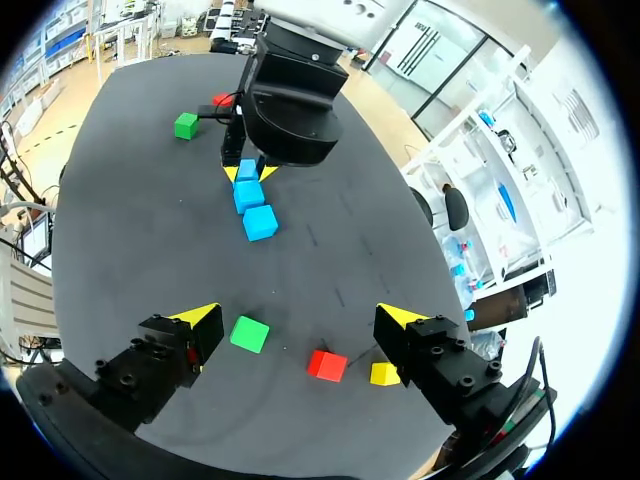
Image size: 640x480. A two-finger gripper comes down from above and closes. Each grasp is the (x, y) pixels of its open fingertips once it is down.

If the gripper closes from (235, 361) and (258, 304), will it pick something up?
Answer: Yes

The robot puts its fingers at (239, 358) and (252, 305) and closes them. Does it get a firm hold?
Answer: Yes

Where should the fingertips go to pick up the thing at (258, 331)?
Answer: [[223, 322], [269, 342]]

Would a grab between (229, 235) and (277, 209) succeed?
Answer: Yes

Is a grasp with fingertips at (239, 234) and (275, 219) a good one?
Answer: Yes

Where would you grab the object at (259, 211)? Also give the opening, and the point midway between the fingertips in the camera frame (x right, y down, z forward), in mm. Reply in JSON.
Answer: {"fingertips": [[229, 232], [283, 220]], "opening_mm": 72, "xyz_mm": [-59, -8, 253]}

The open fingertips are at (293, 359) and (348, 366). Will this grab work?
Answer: Yes

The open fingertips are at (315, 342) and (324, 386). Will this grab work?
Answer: Yes

